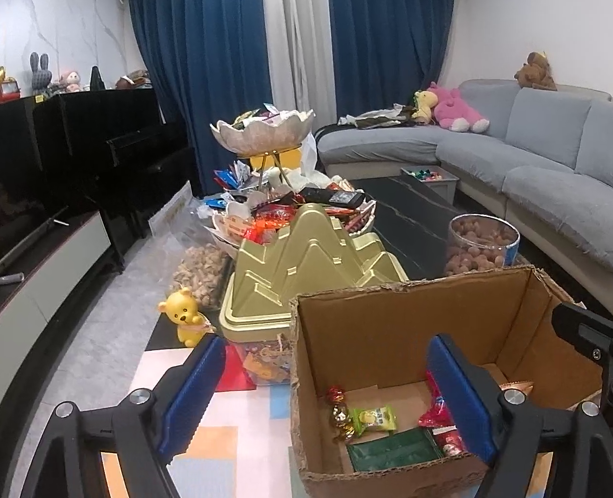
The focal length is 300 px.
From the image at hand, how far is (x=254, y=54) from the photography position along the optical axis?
206.2 centimetres

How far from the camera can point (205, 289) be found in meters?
0.49

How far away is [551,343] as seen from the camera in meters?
0.20

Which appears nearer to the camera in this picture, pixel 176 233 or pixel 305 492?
pixel 305 492

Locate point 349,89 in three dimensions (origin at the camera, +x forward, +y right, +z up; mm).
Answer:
(2310, 350, 1398)

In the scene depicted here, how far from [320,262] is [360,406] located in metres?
0.16

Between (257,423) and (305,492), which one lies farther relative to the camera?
(257,423)

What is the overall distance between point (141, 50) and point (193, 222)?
8.510 ft

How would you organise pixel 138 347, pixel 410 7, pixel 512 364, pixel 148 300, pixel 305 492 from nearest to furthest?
1. pixel 305 492
2. pixel 512 364
3. pixel 138 347
4. pixel 148 300
5. pixel 410 7

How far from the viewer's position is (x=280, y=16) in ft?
6.26

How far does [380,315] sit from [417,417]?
0.13 meters

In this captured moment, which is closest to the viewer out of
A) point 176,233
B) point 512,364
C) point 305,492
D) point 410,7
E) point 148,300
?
point 305,492

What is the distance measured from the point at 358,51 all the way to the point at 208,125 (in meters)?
1.44

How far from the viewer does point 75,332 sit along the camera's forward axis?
3.469 ft

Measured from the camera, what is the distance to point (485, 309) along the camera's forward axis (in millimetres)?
243

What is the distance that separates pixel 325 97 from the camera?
2.34 m

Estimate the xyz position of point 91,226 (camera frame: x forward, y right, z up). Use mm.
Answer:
(1233, -1107, 123)

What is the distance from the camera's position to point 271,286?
29.4cm

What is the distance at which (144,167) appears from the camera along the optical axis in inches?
65.69

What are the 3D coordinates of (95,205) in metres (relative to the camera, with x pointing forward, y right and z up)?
(1.337, -1.173, 0.249)

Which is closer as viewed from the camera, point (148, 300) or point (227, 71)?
point (148, 300)

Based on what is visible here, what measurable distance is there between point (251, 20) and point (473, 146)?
1997 mm

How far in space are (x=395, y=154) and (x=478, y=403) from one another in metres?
1.87
